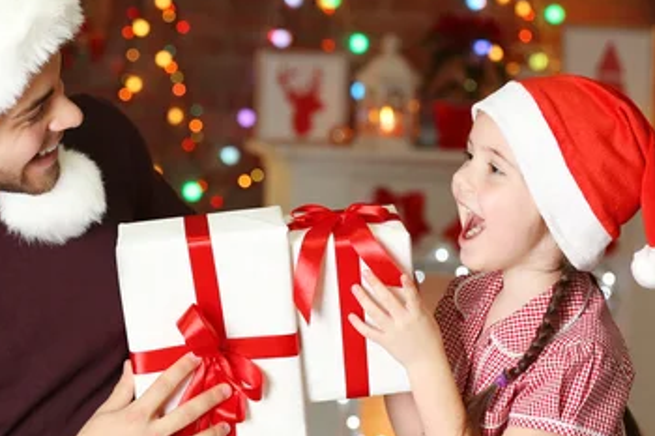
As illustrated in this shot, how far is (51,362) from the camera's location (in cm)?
183

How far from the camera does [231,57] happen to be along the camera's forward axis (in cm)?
506

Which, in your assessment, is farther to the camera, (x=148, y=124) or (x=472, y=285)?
(x=148, y=124)

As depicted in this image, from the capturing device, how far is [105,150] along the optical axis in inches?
80.7

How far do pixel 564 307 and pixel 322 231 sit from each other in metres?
0.32

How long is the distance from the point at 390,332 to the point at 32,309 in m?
0.46

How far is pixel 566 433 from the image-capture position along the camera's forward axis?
1713 millimetres

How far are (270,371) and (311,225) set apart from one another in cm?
18

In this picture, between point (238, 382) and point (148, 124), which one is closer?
point (238, 382)

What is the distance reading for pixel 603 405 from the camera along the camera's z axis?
1769mm

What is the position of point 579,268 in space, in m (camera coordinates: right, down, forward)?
(0.30, 0.06, 1.80)

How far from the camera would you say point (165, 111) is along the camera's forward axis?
197 inches

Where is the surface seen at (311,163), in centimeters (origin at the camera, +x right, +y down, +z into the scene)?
(-5, -16, 442)

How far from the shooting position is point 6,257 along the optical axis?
1.83m

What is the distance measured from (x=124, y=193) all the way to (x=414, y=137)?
2.58 metres

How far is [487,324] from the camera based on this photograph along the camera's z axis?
6.17 feet

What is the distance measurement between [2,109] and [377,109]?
288 cm

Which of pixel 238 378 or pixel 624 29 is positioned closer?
pixel 238 378

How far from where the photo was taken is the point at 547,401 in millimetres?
1723

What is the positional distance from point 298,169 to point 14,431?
2.62 m

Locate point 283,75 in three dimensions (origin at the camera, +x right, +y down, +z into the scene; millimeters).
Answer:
(-136, -438, 4579)
